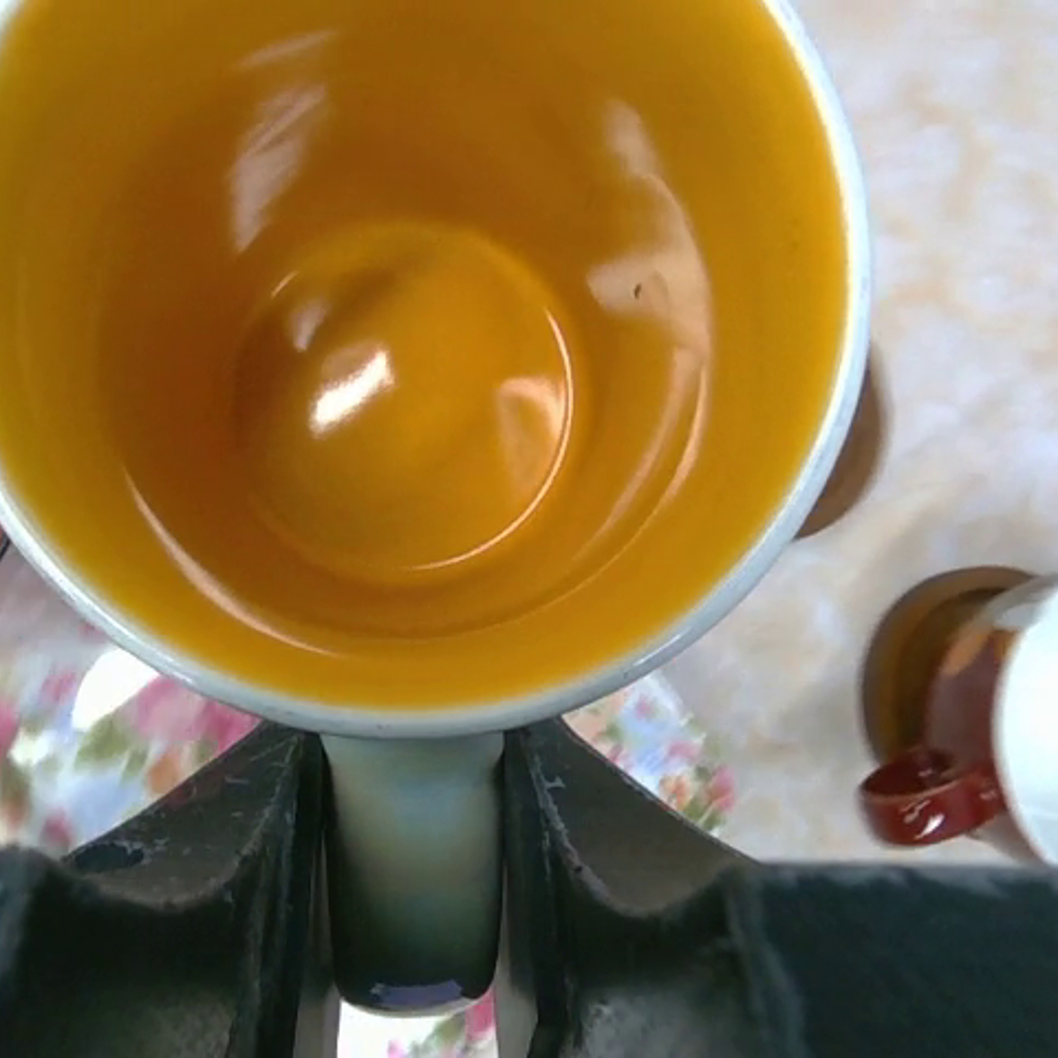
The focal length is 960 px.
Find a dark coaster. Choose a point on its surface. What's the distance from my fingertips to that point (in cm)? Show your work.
Where the fingertips would meet: pixel (422, 667), depth ≈ 14.9 cm
Dark coaster: pixel (944, 600), depth ≈ 37.8 cm
Ahead = object depth - fingertip depth = 37.8 - 14.9 = 22.9 cm
Right of the fingertips ≈ 20.2 cm
Down from the fingertips ≈ 0.6 cm
Total distance = sqrt(ahead^2 + right^2 + down^2) = sqrt(22.9^2 + 20.2^2 + 0.6^2) = 30.5 cm
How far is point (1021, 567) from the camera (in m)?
0.397
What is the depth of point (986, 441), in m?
0.402
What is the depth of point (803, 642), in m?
0.382
